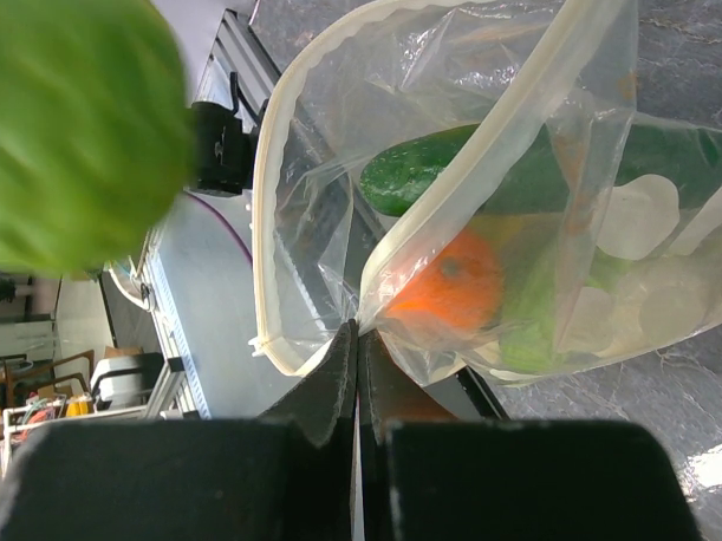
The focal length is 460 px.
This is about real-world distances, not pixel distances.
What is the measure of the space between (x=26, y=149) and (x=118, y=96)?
2.0 cm

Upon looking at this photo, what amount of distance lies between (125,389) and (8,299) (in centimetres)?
293.5

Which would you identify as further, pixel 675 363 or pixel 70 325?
pixel 70 325

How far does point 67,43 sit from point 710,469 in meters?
0.34

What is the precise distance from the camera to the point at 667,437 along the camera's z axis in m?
0.27

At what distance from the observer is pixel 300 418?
76 mm

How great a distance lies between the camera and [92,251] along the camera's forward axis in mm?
103

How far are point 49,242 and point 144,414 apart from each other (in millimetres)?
937

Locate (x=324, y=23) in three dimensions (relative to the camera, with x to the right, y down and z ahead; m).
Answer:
(-0.041, -0.275, 0.510)

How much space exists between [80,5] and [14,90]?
0.02 metres

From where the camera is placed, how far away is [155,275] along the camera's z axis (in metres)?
0.94

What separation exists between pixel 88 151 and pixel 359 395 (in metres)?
0.07

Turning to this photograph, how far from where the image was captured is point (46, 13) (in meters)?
0.09

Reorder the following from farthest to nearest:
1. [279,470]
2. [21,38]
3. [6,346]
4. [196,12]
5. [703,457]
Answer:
[6,346] → [196,12] → [703,457] → [21,38] → [279,470]

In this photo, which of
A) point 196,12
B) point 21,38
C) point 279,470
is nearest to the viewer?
point 279,470

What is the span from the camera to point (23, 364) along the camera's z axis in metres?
4.46

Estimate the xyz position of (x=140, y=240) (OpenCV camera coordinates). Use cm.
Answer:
(-5.1, -0.7, 10.8)

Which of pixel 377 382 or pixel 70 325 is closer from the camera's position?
pixel 377 382

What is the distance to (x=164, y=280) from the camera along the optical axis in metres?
0.90

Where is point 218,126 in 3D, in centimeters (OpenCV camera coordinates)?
(-14.1, -14.2, 45.6)

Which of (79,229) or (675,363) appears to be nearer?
(79,229)

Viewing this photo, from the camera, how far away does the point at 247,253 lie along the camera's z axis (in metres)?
0.64

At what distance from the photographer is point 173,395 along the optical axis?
86.1cm
